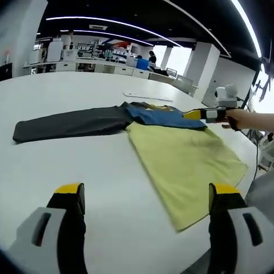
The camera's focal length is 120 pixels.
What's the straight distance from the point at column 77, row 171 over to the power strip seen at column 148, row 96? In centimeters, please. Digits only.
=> 53.1
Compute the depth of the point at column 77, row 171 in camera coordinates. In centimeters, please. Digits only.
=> 17.3
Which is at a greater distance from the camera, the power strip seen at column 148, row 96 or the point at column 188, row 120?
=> power strip seen at column 148, row 96
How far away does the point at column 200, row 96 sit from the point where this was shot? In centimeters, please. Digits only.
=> 400.0
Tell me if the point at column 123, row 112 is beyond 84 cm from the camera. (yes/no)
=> No
